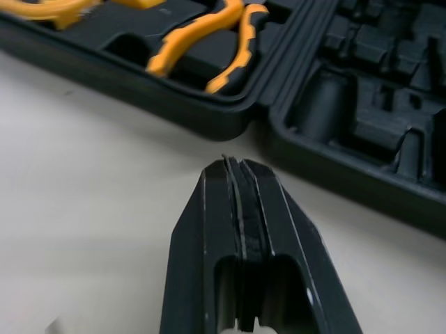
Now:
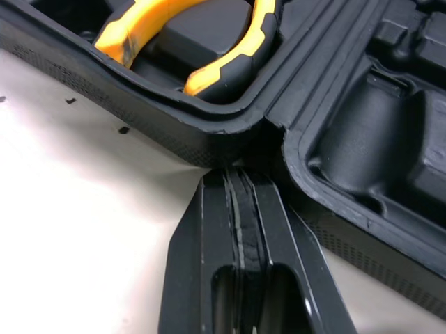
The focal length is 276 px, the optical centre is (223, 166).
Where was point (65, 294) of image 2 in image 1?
[129, 208]
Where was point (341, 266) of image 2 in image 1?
[305, 194]
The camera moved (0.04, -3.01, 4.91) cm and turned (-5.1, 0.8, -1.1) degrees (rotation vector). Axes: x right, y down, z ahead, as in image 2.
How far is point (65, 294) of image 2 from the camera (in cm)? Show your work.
Same point in image 1: (129, 208)
Lens distortion: small
Without the rotation = (129, 208) rotated by (5.1, -0.8, 1.1) degrees = (125, 181)
Disparity in y = 181 - 294 = -113 px
Pixels from centre = 181 - 166 = 15 px
Depth = (focal length * move down - pixels from centre * move ahead) / disparity = (276 * (-3.01) - 15 * 4.91) / (-113) = (-830.76 - 73.65) / (-113) = -904.41 / (-113) = 8.0 cm
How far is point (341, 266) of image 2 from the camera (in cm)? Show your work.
Same point in image 1: (305, 194)
Lens distortion: small
Without the rotation = (305, 194) rotated by (5.1, -0.8, 1.1) degrees = (300, 171)
Disparity in y = 171 - 266 = -95 px
Pixels from centre = 171 - 166 = 5 px
Depth = (focal length * move down - pixels from centre * move ahead) / disparity = (276 * (-3.01) - 5 * 4.91) / (-95) = (-830.76 - 24.55) / (-95) = -855.31 / (-95) = 9.0 cm
